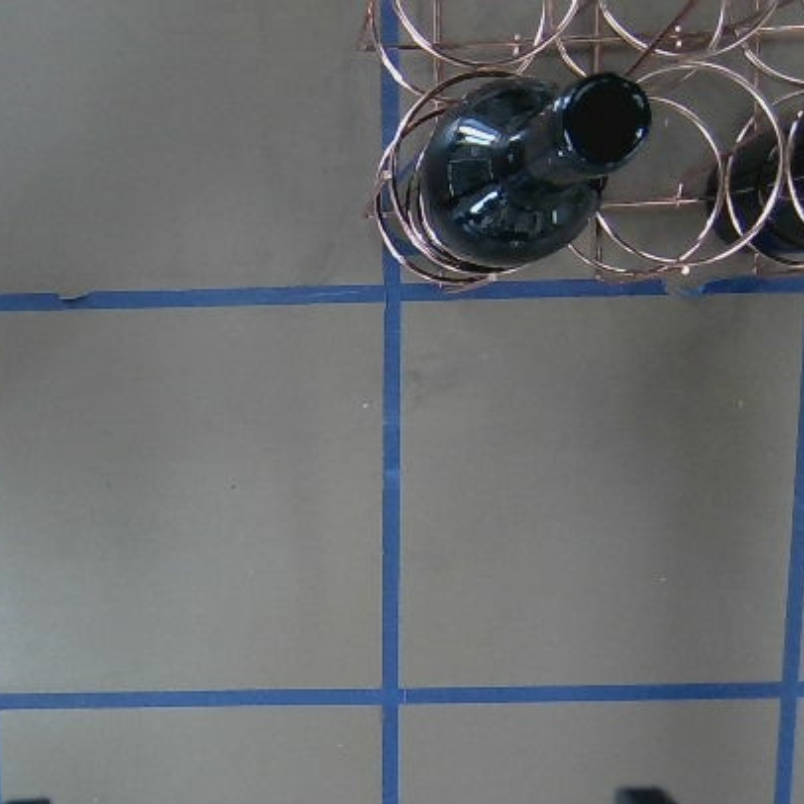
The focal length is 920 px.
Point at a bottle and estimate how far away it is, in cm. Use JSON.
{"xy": [517, 159], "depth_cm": 31.7}
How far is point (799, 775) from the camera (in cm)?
55.5
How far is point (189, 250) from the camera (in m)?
0.519
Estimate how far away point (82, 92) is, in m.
0.507
